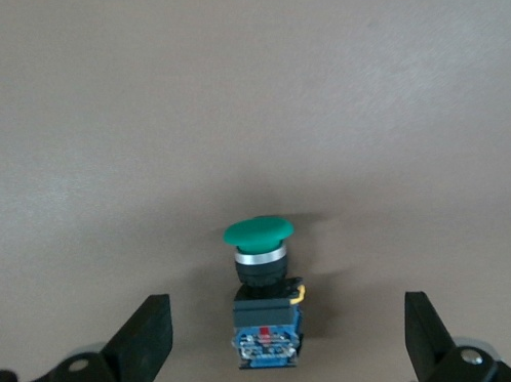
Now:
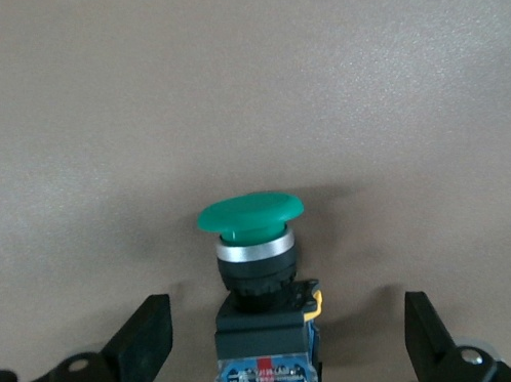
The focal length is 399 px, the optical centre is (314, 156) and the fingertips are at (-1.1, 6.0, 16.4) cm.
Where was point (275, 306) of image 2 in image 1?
[272, 293]
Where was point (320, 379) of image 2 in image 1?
[301, 343]
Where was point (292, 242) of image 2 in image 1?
[285, 252]
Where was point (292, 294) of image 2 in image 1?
[284, 286]
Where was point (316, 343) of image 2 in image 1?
[299, 319]
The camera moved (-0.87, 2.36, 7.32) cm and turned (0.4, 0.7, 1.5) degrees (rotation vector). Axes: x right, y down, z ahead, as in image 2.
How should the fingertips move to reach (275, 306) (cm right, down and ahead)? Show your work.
In image 1: (272, 293)
Lens distortion: small
With the camera's turn undone = (272, 293) rotated by (-0.4, -0.7, -1.5) degrees = (271, 297)
Shift in y = 297 - 306 = -9 px, too small to triangulate
Estimated depth ~ 14.2 cm
Right of the camera = (x - centre x) * depth / focal length = (275 - 314) * 14.2 / 399 = -1.4 cm
Down from the camera = (y - centre y) * depth / focal length = (306 - 156) * 14.2 / 399 = 5.3 cm
From the fingertips = (right, down, depth) - fingertips = (-1.4, 5.3, 14.2) - (-1.1, 6.0, 16.4) = (-0.3, -0.7, -2.2) cm
Would closing now pinch that exact spot? yes
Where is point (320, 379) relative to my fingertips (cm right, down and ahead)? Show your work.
In image 1: (301, 343)
Lens distortion: small
With the camera's turn undone = (301, 343) rotated by (-0.4, -0.7, -1.5) degrees = (301, 347)
Shift in y = 347 - 379 = -32 px
Pixels from centre = 347 - 156 = 191 px
Depth = (focal length * move down - pixels from centre * move ahead) / shift = (399 * 2.36 - 191 * 7.32) / (-32) = (941.64 - 1398.12) / (-32) = -456.48 / (-32) = 14.3 cm
Right of the camera = (x - centre x) * depth / focal length = (320 - 314) * 14.3 / 399 = 0.2 cm
Down from the camera = (y - centre y) * depth / focal length = (379 - 156) * 14.3 / 399 = 8.0 cm
From the fingertips = (right, down, depth) - fingertips = (0.2, 8.0, 14.3) - (-1.1, 6.0, 16.4) = (1.3, 2.0, -2.1) cm
Would closing now pinch that exact spot? no
